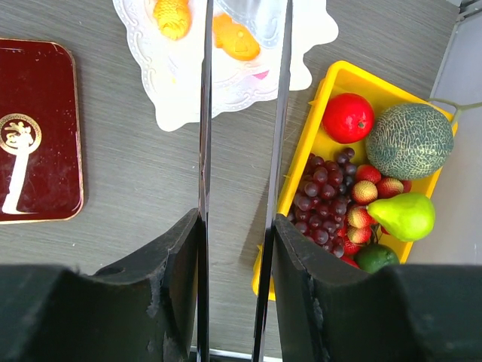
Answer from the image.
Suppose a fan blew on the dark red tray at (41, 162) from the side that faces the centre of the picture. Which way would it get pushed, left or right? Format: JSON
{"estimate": "left"}

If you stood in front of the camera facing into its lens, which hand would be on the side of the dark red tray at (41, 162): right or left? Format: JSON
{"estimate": "right"}

